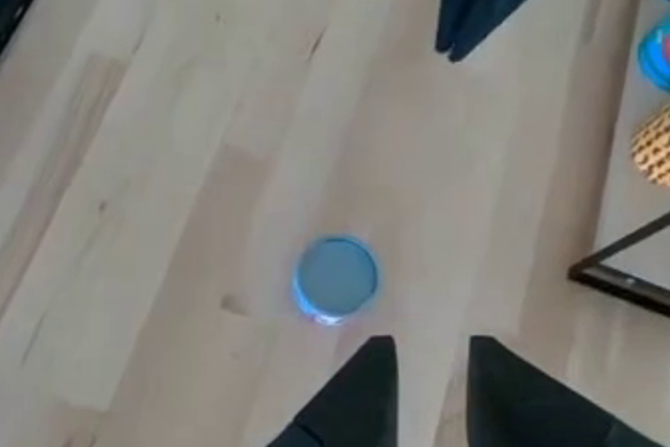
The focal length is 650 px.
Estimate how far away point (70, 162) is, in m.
0.504
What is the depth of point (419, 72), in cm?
59.4
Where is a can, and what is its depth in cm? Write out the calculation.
Location: (334, 278)
Edge pixels: (292, 279), (379, 279)
Apparent size = 379 − 292 = 87 px
Real size ≈ 6.8 cm
Distance = focal length × real size ÷ apparent size = 650 × 6.8 ÷ 87 = 50.8 cm
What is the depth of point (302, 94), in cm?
56.2
